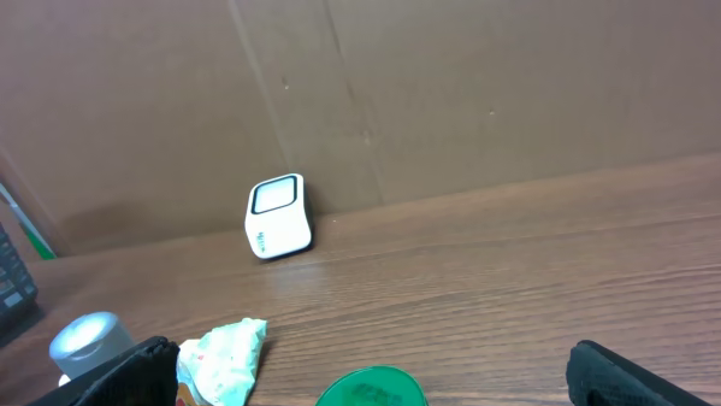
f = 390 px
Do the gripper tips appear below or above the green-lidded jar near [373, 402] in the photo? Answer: above
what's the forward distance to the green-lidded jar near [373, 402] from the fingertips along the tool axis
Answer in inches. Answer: 3.0
